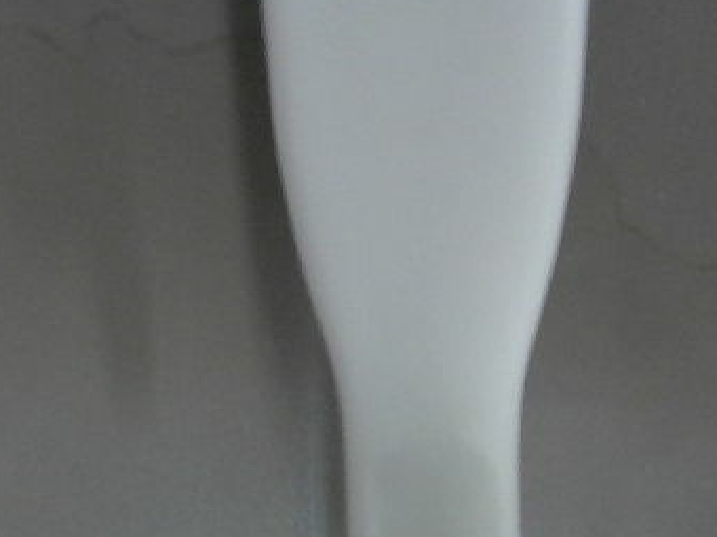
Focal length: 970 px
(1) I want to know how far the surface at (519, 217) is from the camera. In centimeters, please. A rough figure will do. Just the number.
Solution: 14
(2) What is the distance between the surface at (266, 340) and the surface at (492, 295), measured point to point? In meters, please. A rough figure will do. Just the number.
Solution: 0.06
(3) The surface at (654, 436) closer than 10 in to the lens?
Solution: yes
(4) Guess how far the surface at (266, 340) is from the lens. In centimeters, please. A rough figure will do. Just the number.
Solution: 19
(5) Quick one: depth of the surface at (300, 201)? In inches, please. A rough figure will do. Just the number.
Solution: 6
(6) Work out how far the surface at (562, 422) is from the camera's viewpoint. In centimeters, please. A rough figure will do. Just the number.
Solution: 19
